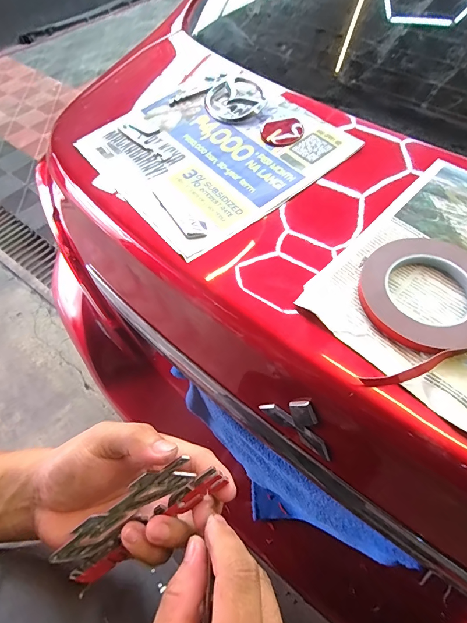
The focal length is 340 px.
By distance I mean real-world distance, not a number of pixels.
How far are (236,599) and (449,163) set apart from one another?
1.585ft

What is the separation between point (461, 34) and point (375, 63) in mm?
108

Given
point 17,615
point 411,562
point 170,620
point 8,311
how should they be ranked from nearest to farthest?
point 170,620
point 17,615
point 411,562
point 8,311

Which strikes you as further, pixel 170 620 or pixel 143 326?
pixel 143 326

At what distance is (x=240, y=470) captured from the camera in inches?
27.04

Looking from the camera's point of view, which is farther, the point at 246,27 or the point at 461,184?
the point at 246,27

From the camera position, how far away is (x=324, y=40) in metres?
0.542

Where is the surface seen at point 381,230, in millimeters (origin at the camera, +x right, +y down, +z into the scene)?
(163, -89, 377)

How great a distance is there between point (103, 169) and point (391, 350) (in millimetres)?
443

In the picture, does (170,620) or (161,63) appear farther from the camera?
(161,63)

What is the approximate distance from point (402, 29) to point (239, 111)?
0.828 feet

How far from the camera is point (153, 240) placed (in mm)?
393

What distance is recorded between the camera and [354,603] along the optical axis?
58.2 cm

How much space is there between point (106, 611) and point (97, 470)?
0.117 meters

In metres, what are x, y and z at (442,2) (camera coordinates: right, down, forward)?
(0.293, -0.434, 0.481)

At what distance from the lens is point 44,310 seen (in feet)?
5.918

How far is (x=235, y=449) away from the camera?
61.5 centimetres

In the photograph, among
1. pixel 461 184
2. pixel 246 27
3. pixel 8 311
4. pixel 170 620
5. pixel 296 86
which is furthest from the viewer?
pixel 8 311

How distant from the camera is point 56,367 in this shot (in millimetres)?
1585

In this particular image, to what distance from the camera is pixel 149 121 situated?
1.749ft

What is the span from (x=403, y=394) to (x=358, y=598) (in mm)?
519

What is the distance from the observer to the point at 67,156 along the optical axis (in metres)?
0.525

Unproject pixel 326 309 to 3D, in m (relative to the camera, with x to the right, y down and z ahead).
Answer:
(0.089, -0.002, 0.325)
